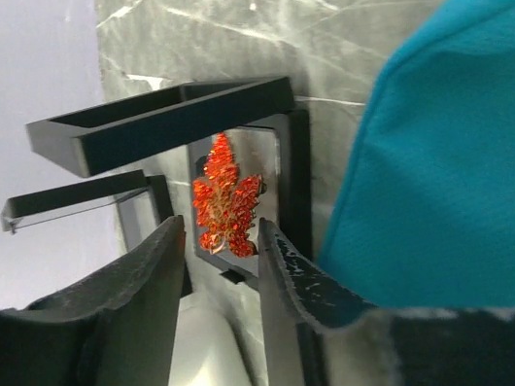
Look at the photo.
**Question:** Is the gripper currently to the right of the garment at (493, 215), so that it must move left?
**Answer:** no

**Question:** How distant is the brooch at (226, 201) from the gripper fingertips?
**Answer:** about 13mm

